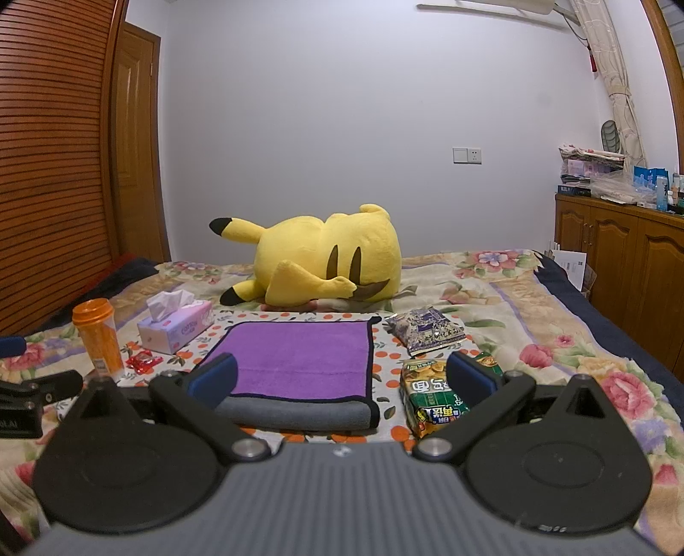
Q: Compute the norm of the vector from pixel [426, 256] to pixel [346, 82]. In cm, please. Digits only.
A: 121.5
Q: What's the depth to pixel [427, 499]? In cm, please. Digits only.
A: 4.1
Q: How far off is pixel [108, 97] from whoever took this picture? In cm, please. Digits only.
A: 78.5
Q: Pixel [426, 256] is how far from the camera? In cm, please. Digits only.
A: 110.0
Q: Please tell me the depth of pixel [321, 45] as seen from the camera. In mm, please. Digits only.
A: 1541
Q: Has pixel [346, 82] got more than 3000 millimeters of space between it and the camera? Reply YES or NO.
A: NO.
